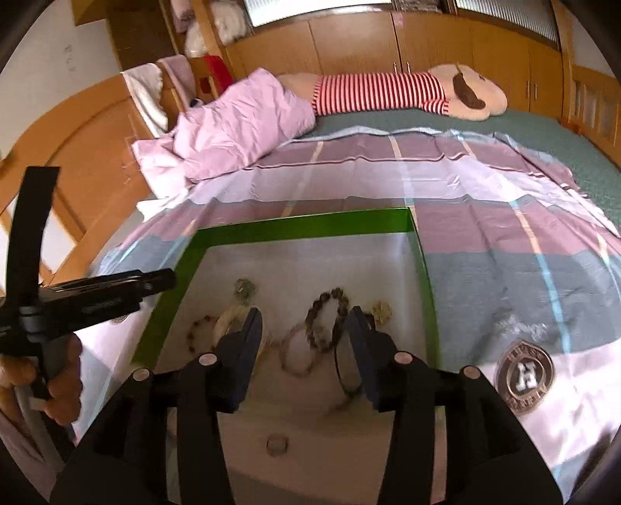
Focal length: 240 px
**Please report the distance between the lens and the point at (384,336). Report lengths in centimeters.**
9.0 cm.

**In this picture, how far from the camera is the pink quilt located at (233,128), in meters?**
0.572 m.

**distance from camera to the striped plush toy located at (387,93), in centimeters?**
72.9 cm.

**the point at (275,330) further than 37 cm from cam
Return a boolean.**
False

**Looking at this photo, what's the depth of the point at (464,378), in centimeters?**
6.0 cm.

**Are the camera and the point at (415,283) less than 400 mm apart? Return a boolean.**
True

